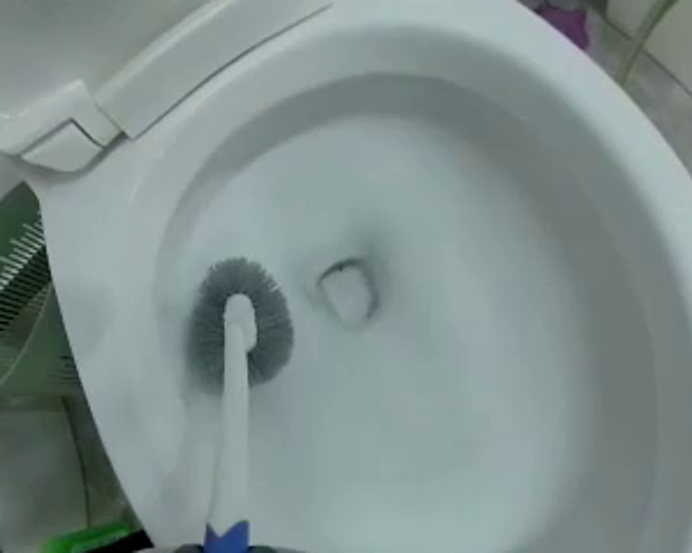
What depth does the camera see the spot at <114, 223> at?
around 21.0 cm

Who's farther from the camera here, the spot at <133, 151> or the spot at <227, 468>?
the spot at <133, 151>

I'd like the distance from the camera to the spot at <170, 200>.
around 24.5 cm

Depth estimate for the spot at <100, 149>, please.
around 22.2 cm

What's the camera depth reading for the spot at <276, 357>?
around 25.3 cm

